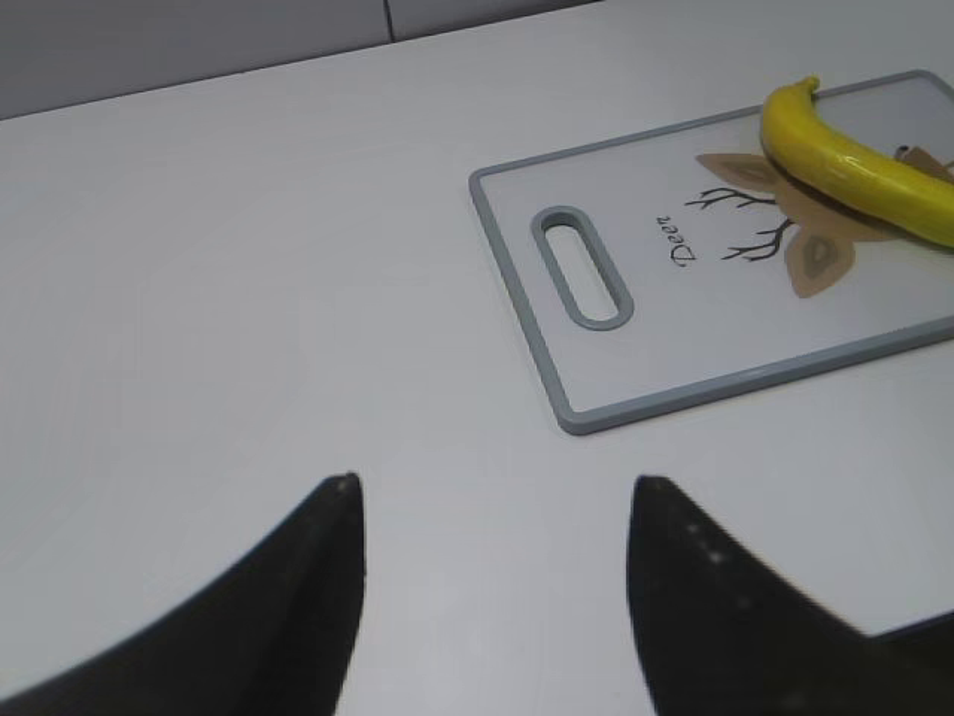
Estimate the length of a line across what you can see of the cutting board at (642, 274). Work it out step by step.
Actual size ≈ 22.9 cm
Edges: (515, 306), (865, 218)
Size in the image = √((865 - 515)² + (306 - 218)²) = 361 px
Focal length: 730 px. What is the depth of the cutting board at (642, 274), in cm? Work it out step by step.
Depth = focal length × actual size / size in the image = 730 × 22.9 / 361 = 46.3 cm
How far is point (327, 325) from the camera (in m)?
0.451
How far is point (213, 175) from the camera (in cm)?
55.4
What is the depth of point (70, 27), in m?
0.590
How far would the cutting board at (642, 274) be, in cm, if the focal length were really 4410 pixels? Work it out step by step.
Depth = focal length × actual size / size in the image = 4410 × 22.9 / 361 = 279.7 cm
